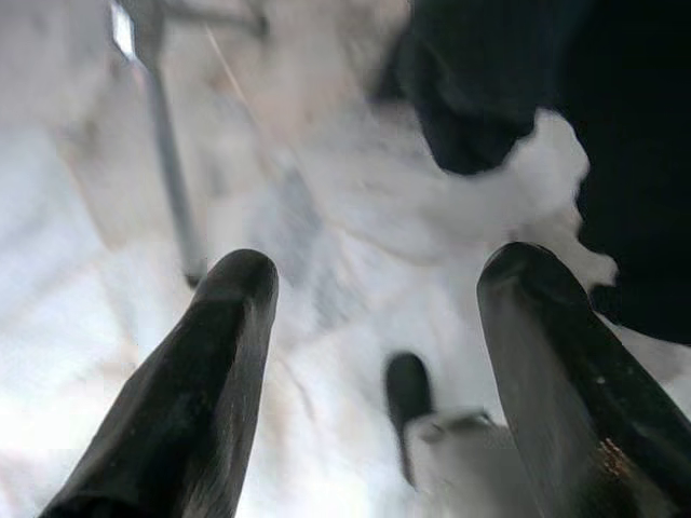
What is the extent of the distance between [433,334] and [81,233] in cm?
56.8

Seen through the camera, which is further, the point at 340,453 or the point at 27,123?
the point at 27,123

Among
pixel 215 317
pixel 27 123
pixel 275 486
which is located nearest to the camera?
pixel 215 317

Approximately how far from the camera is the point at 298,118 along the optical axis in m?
0.694

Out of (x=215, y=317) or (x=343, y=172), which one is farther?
(x=343, y=172)

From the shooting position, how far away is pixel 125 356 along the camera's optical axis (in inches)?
26.10

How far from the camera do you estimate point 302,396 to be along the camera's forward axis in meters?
0.643

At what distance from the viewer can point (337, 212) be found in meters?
0.670

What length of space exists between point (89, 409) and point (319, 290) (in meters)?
0.396

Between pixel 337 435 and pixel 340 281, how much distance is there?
228 mm

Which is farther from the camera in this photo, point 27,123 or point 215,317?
point 27,123

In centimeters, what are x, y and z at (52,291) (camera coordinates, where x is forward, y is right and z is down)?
(66.6, -45.4, 4.7)

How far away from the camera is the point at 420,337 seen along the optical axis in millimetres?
641

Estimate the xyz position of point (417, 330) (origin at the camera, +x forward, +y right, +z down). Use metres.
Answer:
(0.642, 0.108, 0.103)

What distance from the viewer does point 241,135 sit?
69.0 cm

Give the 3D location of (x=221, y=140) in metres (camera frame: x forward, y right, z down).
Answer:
(0.689, -0.196, -0.193)

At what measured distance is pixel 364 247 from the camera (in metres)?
0.661

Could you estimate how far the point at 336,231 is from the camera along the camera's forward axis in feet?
2.184

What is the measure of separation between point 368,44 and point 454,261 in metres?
0.389

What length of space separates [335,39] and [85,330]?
2.023ft

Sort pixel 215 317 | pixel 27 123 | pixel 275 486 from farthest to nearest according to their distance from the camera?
pixel 27 123, pixel 275 486, pixel 215 317

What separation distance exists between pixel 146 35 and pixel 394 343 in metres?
0.488

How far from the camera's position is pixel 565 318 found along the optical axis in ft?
0.229
